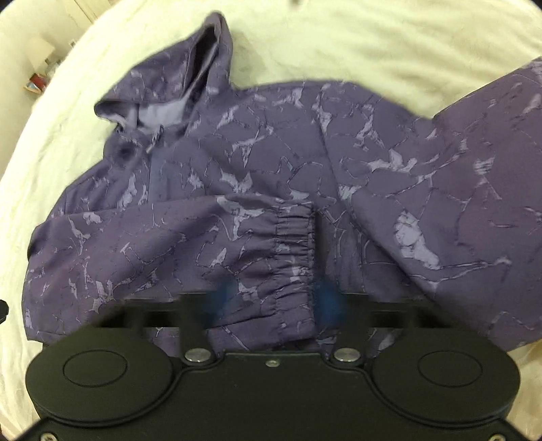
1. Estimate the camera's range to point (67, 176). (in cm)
28.1 centimeters
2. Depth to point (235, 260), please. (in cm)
14.4 centimeters
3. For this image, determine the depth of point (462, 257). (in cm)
9.2 centimeters
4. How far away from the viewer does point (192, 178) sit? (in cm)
19.8 centimeters
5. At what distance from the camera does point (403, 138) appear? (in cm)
15.8 centimeters
